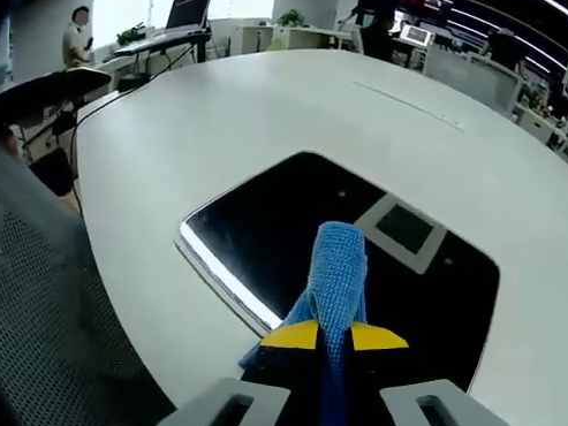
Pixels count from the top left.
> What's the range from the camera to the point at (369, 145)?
11.1 inches
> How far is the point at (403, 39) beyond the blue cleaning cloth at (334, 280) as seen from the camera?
76.3 inches
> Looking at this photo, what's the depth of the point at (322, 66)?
25.1 inches
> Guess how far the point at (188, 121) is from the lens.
12.4 inches
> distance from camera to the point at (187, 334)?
4.8 inches
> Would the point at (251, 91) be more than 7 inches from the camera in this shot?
yes
